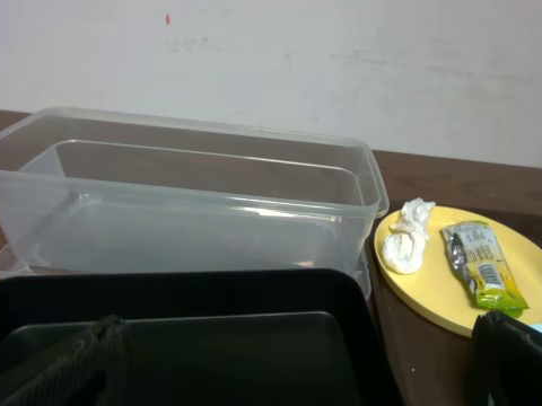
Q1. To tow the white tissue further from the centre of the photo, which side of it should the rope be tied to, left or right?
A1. Right.

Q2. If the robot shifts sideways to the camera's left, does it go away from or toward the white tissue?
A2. Away from.

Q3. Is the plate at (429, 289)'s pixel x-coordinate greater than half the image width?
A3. Yes.

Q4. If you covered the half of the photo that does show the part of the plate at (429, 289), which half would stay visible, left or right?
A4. Left.

